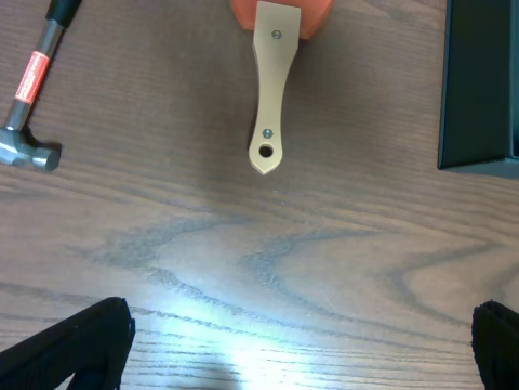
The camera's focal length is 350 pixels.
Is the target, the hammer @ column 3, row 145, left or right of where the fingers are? Left, that's it.
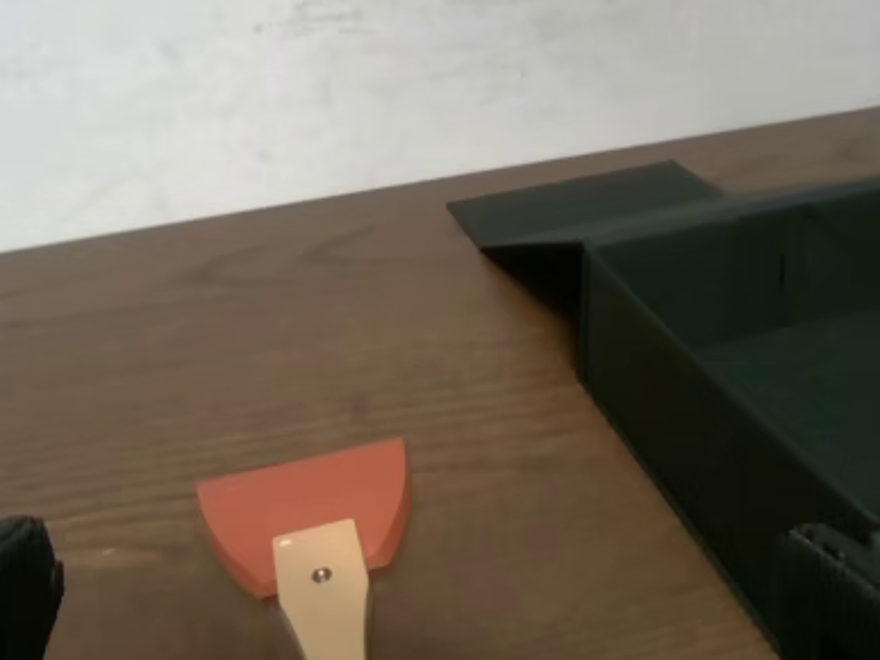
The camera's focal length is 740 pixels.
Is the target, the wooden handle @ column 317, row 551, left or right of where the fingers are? Left, that's it.
